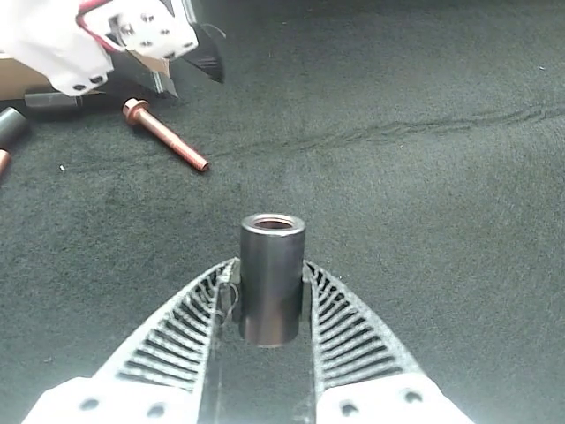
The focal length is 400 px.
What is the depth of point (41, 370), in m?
0.225
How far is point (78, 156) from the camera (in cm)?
29.7
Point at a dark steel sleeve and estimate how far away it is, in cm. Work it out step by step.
Pixel: (274, 278)
Edges: (240, 279), (301, 281)
Size in the image = √((301 − 240)² + (281 − 279)²) = 61 px
Actual size ≈ 1.8 cm
Distance from the camera = focal length × actual size ÷ size in the image = 400 × 1.8 ÷ 61 = 11.8 cm
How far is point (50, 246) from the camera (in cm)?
26.2
